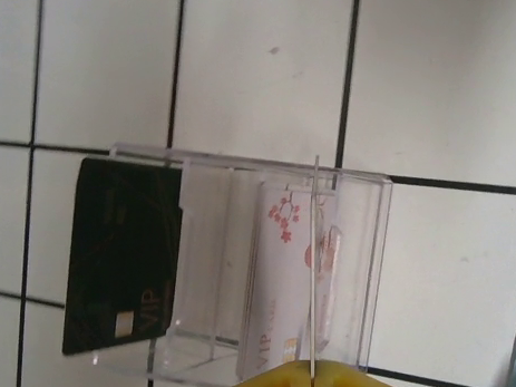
I'm curious how long the black card at (128,215) is. -> around 8.4cm
What distance separates the black card at (128,215) from the camera? -> around 19.7cm
